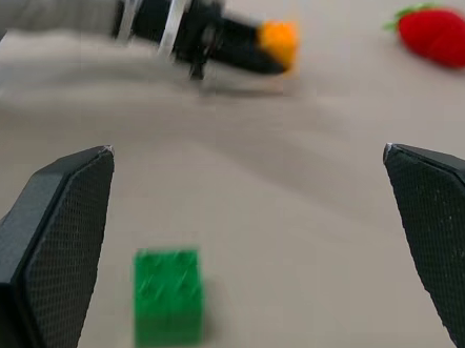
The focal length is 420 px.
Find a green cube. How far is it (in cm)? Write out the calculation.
Position in the image: (167, 312)
Opposite edges: (134, 300), (203, 300)
Span in pixels = 203 - 134 = 69 px
Actual span ≈ 3.0 cm
Depth = focal length * actual span / span in pixels = 420 * 3.0 / 69 = 18.3 cm
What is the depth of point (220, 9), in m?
0.36
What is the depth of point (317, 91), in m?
0.40
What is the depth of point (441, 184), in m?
0.08
